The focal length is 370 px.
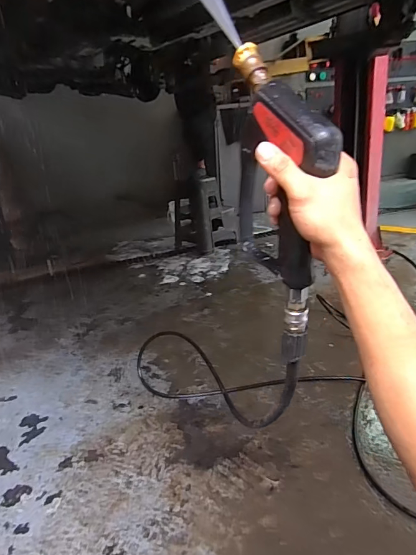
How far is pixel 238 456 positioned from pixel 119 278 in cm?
186.9

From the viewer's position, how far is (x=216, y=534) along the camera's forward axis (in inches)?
38.45

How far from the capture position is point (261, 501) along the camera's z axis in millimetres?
1043

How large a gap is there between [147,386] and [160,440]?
0.980 ft

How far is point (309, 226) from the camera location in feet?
1.102

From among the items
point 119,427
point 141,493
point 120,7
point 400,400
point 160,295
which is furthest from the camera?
point 160,295

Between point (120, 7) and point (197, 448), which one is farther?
point (120, 7)

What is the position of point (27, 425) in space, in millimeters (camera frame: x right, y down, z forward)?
(-687, 563, 1409)

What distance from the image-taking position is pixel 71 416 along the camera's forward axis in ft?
4.679

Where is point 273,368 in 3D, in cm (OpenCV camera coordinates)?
(27.7, 38.8, 157.5)

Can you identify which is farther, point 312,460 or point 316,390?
point 316,390

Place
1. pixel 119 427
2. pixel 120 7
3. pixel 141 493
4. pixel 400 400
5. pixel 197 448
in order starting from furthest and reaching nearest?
pixel 120 7 > pixel 119 427 > pixel 197 448 > pixel 141 493 > pixel 400 400

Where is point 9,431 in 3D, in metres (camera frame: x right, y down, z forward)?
(-0.746, 0.578, 1.387)

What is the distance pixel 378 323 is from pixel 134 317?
1.807 meters

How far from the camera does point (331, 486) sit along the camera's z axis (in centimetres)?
106.8

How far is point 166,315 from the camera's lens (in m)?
2.034

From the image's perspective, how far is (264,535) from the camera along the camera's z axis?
0.960 meters

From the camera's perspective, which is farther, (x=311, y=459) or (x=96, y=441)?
(x=96, y=441)

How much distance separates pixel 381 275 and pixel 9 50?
178.5cm

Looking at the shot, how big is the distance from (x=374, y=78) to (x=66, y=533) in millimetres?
2523

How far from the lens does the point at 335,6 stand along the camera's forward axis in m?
1.620

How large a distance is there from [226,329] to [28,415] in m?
0.964

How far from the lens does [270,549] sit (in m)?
0.930
